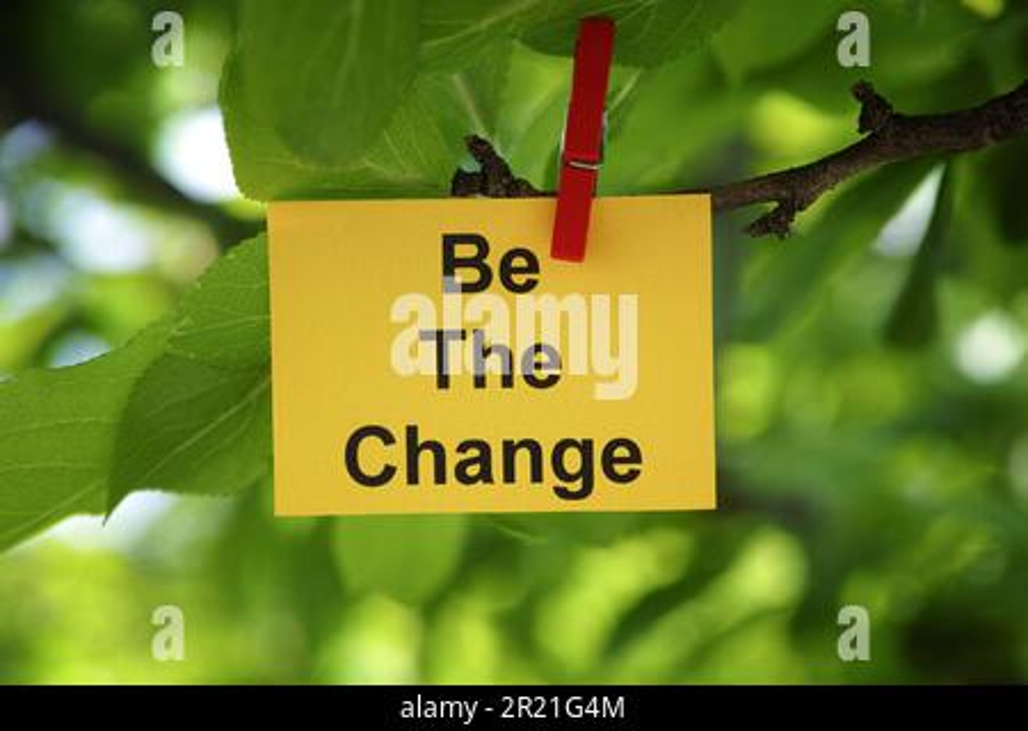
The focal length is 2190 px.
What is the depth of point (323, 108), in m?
0.274
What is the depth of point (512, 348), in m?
0.326
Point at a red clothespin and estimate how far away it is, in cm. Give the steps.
Position in the image: (583, 138)
Opposite edges: (567, 259), (599, 19)
Size in pixels = √((599 − 567)² + (259 − 19)²) = 242 px
Real size ≈ 3.5 cm
Distance = focal length × real size / size in pixels = 2190 × 3.5 / 242 = 31.7 cm
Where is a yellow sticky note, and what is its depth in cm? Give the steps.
Position in the image: (490, 357)
Opposite edges: (275, 357), (709, 362)
Size in pixels = √((709 − 275)² + (362 − 357)²) = 434 px
Real size ≈ 6.4 cm
Distance = focal length × real size / size in pixels = 2190 × 6.4 / 434 = 32.3 cm
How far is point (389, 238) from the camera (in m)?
0.321
